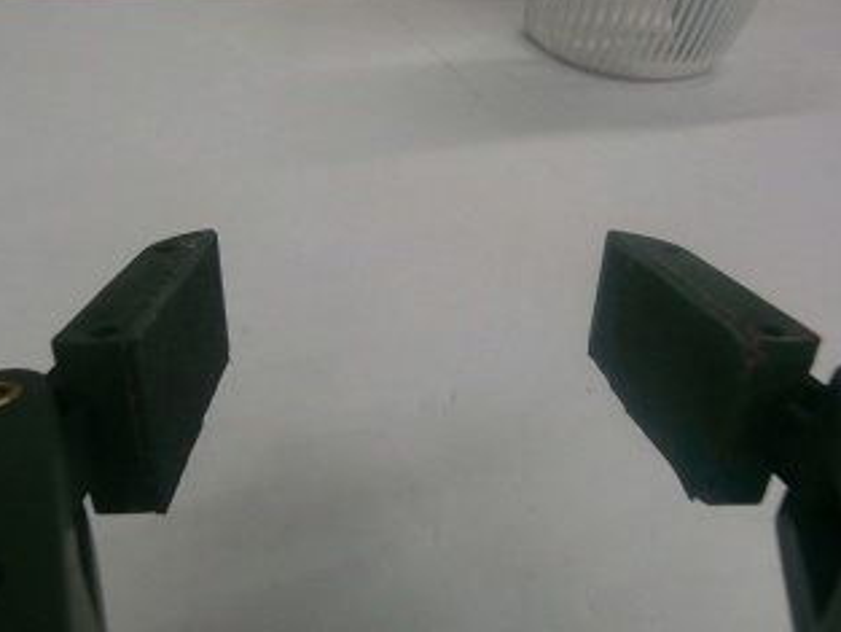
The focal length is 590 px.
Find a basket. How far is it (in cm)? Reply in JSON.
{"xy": [643, 28], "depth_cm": 30.4}
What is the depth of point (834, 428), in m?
0.07
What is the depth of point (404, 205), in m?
0.23
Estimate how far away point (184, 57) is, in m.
0.29
